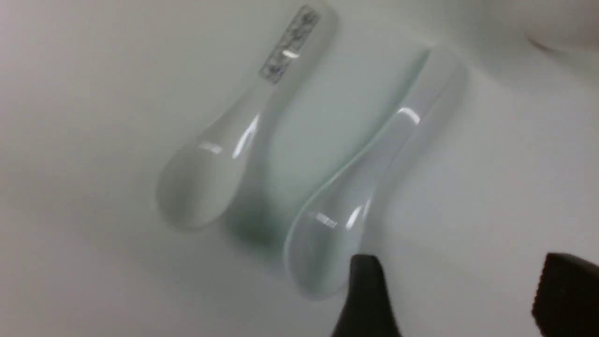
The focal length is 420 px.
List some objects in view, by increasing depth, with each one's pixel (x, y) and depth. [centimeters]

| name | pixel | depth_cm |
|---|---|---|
| white ceramic spoon | [200, 183] | 23.0 |
| white ceramic spoon | [321, 242] | 24.1 |

